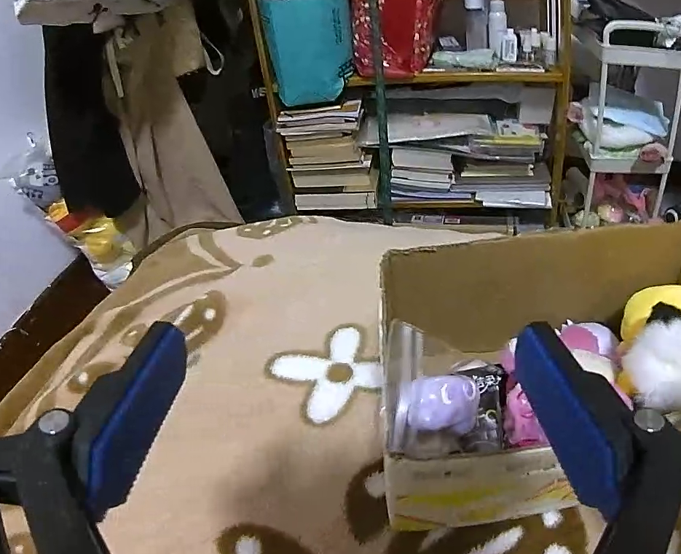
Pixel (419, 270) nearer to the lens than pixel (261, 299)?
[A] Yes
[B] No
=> A
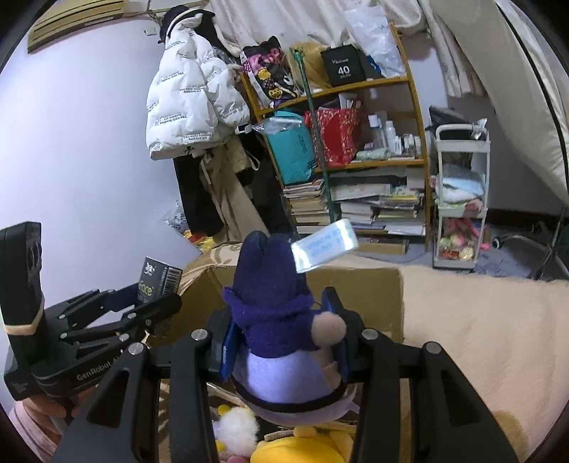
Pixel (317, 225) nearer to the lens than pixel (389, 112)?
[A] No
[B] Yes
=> A
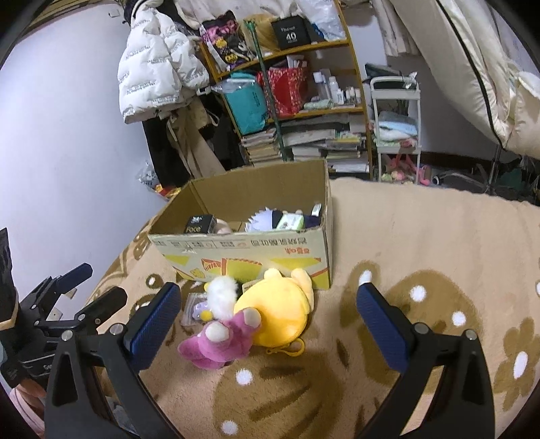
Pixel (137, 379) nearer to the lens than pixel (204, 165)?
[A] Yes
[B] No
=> A
